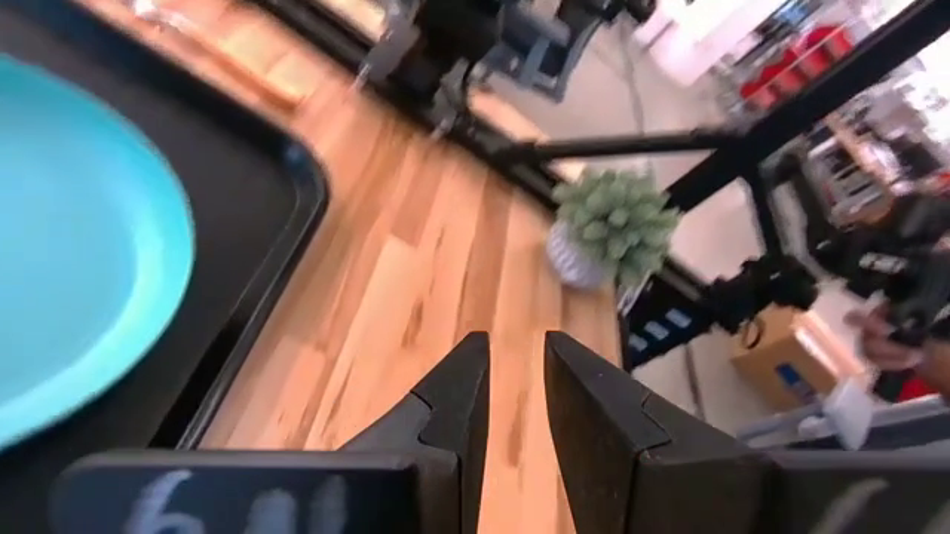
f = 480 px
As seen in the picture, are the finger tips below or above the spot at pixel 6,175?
Below.
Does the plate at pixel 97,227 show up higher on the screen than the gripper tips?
Yes.
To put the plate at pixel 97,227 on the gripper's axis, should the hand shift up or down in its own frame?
Down.
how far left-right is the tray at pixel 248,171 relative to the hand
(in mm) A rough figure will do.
207 millimetres left.
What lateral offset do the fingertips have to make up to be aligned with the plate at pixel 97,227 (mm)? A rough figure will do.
254 millimetres left.
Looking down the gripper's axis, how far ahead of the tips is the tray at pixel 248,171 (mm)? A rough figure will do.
315 millimetres.
